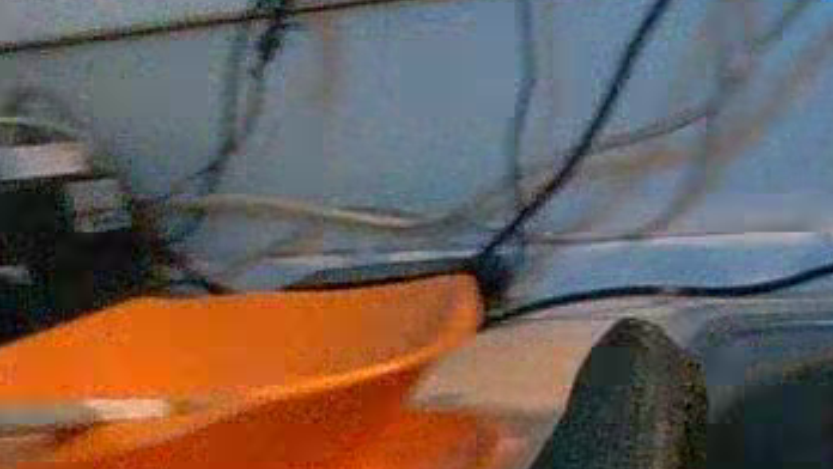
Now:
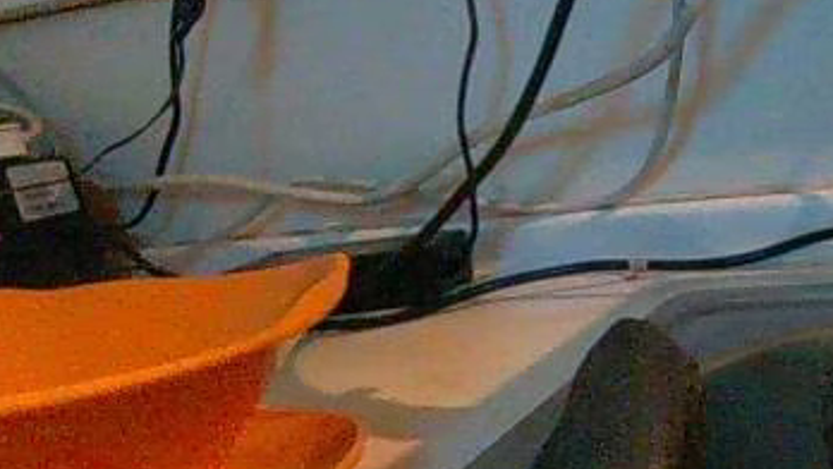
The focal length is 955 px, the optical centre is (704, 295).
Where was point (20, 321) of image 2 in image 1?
[155, 320]
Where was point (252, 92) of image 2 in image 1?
[306, 120]
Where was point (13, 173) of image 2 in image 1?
[72, 189]
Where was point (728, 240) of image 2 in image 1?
[751, 270]
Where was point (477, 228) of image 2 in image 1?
[524, 253]
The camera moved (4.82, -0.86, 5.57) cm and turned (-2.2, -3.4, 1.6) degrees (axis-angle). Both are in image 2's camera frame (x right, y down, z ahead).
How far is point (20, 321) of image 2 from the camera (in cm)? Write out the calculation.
Match in image 1: (155, 320)
Lens distortion: small
With the camera's turn undone = (155, 320) rotated by (2.2, 3.4, -1.6) degrees = (229, 297)
Shift in x = 229 - 20 = 209 px
Pixels from centre = 229 - 704 = -475 px
Depth = (focal length * move right - pixels from centre * move ahead) / shift = (955 * 4.82 - (-475) * 5.57) / 209 = (4603.1 - (-2645.75)) / 209 = 7248.85 / 209 = 34.7 cm
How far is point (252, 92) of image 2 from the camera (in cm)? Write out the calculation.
Match in image 1: (306, 120)
Lens distortion: small
With the camera's turn undone = (306, 120) rotated by (2.2, 3.4, -1.6) degrees = (363, 97)
Shift in x = 363 - 252 = 111 px
Pixels from centre = 363 - 704 = -341 px
Depth = (focal length * move right - pixels from centre * move ahead) / shift = (955 * 4.82 - (-341) * 5.57) / 111 = (4603.1 - (-1899.37)) / 111 = 6502.47 / 111 = 58.6 cm
